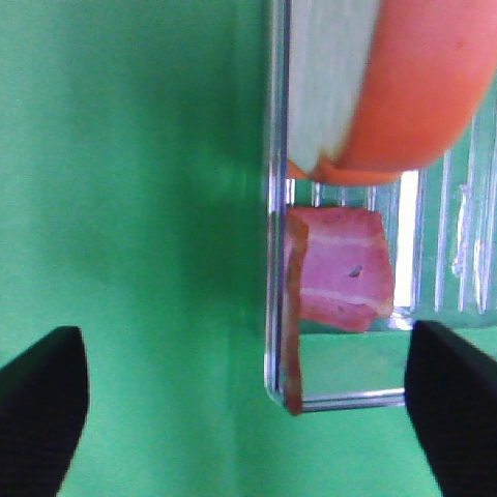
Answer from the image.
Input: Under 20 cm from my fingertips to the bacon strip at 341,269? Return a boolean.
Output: True
